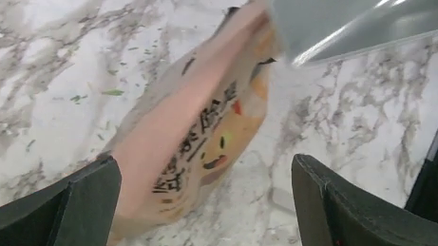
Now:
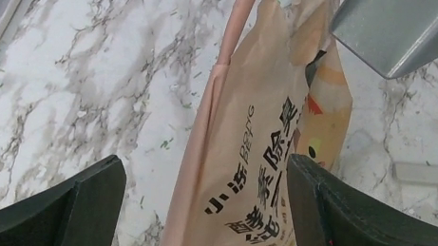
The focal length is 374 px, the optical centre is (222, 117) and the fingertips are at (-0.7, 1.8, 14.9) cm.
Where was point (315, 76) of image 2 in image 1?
[251, 82]
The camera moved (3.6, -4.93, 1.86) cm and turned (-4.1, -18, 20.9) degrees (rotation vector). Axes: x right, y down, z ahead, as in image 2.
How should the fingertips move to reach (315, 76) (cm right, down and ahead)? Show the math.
Same point in image 1: (251, 82)
Lens distortion: small
With the camera's turn undone = (251, 82) rotated by (4.1, 18, -20.9) degrees = (353, 20)
Parallax in y = 20 - 76 = -56 px
Pixels from centre = 20 - 117 = -97 px
Depth = (focal length · move down - pixels from centre · move ahead) / parallax = (374 · (-4.93) - (-97) · 1.86) / (-56) = (-1843.82 - (-180.42)) / (-56) = -1663.4 / (-56) = 29.7 cm
Right of the camera = (x - centre x) · depth / focal length = (315 - 222) · 29.7 / 374 = 7.4 cm
Down from the camera = (y - centre y) · depth / focal length = (76 - 117) · 29.7 / 374 = -3.3 cm
From the fingertips = (right, down, depth) - fingertips = (7.4, -3.3, 29.7) - (-0.7, 1.8, 14.9) = (8.1, -5.1, 14.8) cm
Between the fingers? no
